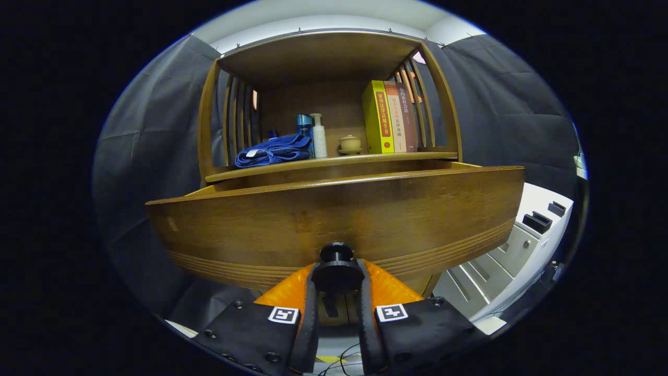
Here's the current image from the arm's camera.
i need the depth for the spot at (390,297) 82 mm
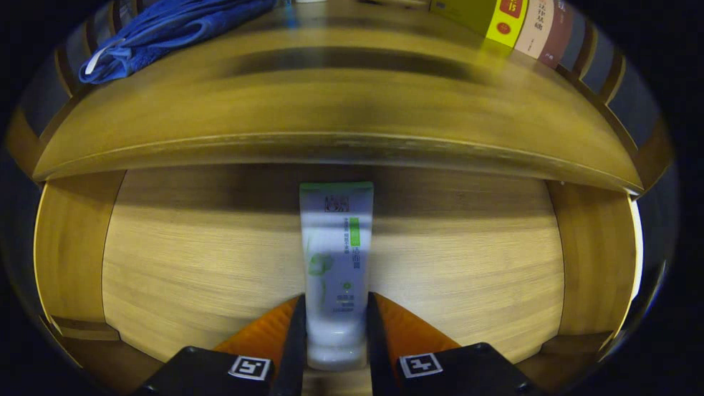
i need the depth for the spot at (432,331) 91 mm
